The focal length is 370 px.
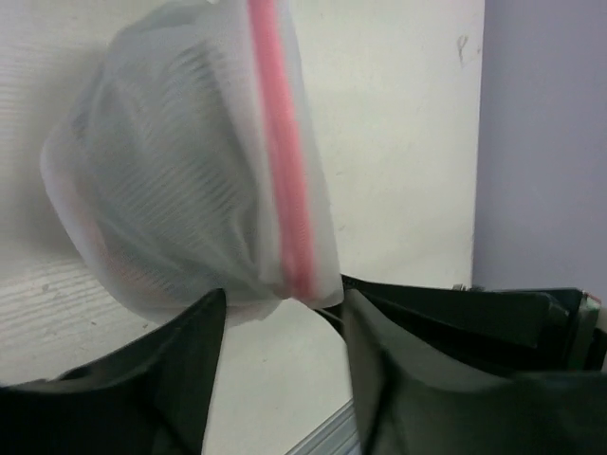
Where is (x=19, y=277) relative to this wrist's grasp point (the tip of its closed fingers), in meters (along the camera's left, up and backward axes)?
(0.147, -0.001, -0.047)

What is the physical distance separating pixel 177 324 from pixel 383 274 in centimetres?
39.5

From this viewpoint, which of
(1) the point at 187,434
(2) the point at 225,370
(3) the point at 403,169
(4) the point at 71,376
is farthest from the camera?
(3) the point at 403,169

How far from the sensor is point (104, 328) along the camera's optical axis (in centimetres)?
23.0

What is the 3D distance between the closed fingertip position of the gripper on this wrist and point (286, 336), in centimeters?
21.9

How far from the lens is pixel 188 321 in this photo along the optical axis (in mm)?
105

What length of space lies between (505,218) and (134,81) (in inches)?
27.86

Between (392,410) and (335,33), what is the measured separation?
1.186ft

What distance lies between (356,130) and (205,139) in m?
0.281

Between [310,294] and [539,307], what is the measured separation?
0.270ft

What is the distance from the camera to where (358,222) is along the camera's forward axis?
417mm

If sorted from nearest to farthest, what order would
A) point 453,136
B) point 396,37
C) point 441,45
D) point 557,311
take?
point 557,311 < point 396,37 < point 441,45 < point 453,136

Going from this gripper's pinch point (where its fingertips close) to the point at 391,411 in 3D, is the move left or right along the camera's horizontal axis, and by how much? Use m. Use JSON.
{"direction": "right", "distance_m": 0.023}

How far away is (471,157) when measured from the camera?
644mm

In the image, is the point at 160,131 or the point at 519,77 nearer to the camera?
the point at 160,131

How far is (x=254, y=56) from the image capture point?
11.9 cm

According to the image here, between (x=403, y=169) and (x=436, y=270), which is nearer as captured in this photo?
(x=403, y=169)

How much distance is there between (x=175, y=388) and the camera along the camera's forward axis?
0.269 feet

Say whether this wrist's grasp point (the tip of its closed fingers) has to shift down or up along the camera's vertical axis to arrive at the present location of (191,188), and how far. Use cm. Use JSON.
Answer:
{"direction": "up", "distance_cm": 4.1}

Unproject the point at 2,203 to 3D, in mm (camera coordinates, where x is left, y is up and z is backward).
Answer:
(157, 14, -187)

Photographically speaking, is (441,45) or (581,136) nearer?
(441,45)

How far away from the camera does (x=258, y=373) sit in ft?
1.088

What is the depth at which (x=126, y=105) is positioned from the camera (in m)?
0.146

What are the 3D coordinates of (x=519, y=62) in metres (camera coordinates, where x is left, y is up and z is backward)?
(-0.362, 0.291, -0.630)

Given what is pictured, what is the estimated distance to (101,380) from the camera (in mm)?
63

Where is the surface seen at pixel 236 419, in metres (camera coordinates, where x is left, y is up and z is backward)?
(0.063, -0.164, -0.319)

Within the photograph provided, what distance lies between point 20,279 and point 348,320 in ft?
0.602
